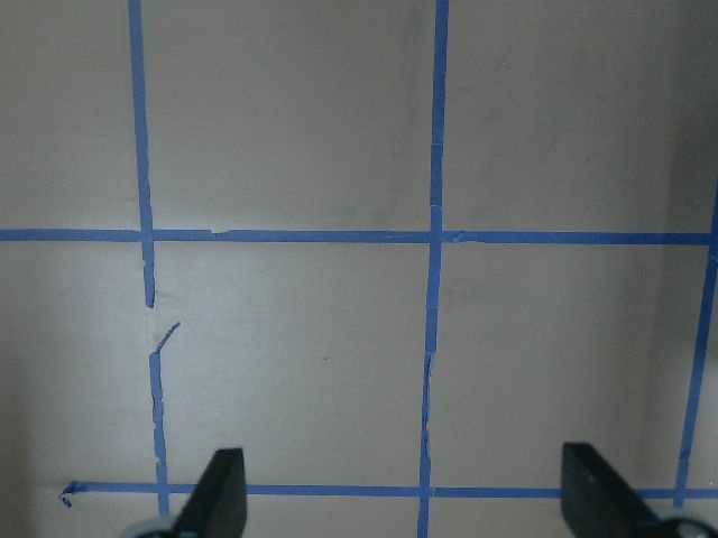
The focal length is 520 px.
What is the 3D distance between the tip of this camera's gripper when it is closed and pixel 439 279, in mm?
302

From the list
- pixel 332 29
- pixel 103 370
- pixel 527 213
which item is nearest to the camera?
pixel 332 29

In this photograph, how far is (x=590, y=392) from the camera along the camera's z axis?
47.2 centimetres

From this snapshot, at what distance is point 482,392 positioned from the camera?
1.551 feet

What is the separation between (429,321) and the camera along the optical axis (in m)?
0.460

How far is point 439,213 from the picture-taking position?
443mm

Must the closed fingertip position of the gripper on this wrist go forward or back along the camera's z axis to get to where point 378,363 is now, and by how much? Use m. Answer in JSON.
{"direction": "forward", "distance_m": 0.308}

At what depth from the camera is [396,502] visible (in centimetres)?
49.4

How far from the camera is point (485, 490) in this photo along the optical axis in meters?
0.491

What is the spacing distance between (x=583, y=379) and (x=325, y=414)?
0.235 metres

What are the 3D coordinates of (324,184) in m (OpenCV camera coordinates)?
(-0.031, -0.071, 0.438)

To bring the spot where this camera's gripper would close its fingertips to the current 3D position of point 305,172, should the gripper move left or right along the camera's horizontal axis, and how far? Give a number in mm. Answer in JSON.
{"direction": "left", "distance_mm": 58}

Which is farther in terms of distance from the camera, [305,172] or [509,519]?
[509,519]

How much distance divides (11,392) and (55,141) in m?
0.234

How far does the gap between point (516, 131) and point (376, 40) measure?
5.33 inches

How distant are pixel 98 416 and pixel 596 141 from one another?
501mm

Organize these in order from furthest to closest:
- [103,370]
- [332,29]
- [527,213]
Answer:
[103,370] → [527,213] → [332,29]

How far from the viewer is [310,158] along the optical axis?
435mm

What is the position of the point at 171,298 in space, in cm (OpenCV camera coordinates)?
(-16.7, 2.6, 45.8)

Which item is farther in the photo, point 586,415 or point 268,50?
point 586,415

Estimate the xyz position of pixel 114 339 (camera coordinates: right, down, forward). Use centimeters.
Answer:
(-22.0, 6.3, 46.6)

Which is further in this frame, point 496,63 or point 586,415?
point 586,415

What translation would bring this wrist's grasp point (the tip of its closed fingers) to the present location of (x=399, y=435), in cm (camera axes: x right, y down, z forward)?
(2.4, 9.6, 32.1)

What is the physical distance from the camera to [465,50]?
0.418 metres

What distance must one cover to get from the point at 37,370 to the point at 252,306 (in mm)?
208

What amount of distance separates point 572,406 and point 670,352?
0.098 metres

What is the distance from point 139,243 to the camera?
449 millimetres
